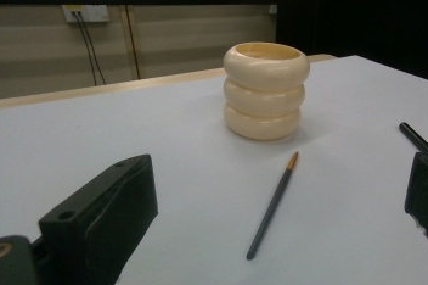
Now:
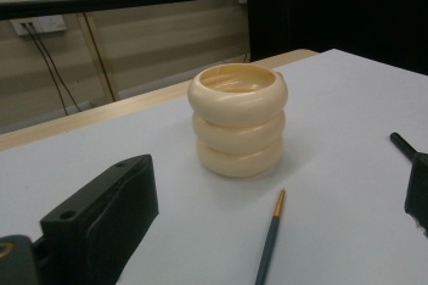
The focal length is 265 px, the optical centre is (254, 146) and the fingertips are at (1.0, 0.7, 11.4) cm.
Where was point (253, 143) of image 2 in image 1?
[275, 108]
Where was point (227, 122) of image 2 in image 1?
[256, 85]
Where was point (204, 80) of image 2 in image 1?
[238, 53]
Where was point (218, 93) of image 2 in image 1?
[250, 59]
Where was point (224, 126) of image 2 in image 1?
[252, 89]
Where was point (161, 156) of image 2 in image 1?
[190, 118]
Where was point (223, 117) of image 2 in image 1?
[252, 80]
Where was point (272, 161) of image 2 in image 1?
[290, 130]
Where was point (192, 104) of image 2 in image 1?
[227, 69]
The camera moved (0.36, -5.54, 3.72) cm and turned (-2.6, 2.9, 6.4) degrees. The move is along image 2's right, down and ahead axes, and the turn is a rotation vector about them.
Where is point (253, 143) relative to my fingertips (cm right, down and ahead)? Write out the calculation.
Same point in image 1: (275, 108)
Lens distortion: small
With the camera's turn undone = (275, 108) rotated by (2.6, -2.9, -6.4) degrees = (257, 94)
Disparity in y = 94 - 143 = -49 px
Pixels from centre = 94 - 146 = -52 px
Depth = (focal length * move down - pixels from centre * move ahead) / disparity = (265 * (-5.54) - (-52) * 3.72) / (-49) = (-1468.1 - (-193.44)) / (-49) = -1274.66 / (-49) = 26.0 cm
Right of the camera = (x - centre x) * depth / focal length = (253 - 254) * 26.0 / 265 = -0.1 cm
Down from the camera = (y - centre y) * depth / focal length = (143 - 146) * 26.0 / 265 = -0.3 cm
From the fingertips = (right, down, depth) - fingertips = (-0.1, -0.3, 26.0) - (1.0, 0.7, 11.4) = (-1.1, -1.0, 14.6) cm
Would closing now pinch that exact spot? no
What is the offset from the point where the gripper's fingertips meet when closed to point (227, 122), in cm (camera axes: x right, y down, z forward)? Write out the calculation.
Same point in image 1: (256, 85)
Lens distortion: small
With the camera's turn undone = (256, 85) rotated by (2.6, -2.9, -6.4) degrees = (235, 73)
Disparity in y = 73 - 122 = -49 px
Pixels from centre = 73 - 146 = -73 px
Depth = (focal length * move down - pixels from centre * move ahead) / disparity = (265 * (-5.54) - (-73) * 3.72) / (-49) = (-1468.1 - (-271.56)) / (-49) = -1196.54 / (-49) = 24.4 cm
Right of the camera = (x - centre x) * depth / focal length = (227 - 254) * 24.4 / 265 = -2.5 cm
Down from the camera = (y - centre y) * depth / focal length = (122 - 146) * 24.4 / 265 = -2.2 cm
From the fingertips = (right, down, depth) - fingertips = (-2.5, -2.2, 24.4) - (1.0, 0.7, 11.4) = (-3.5, -2.9, 13.0) cm
Would closing now pinch that exact spot? no
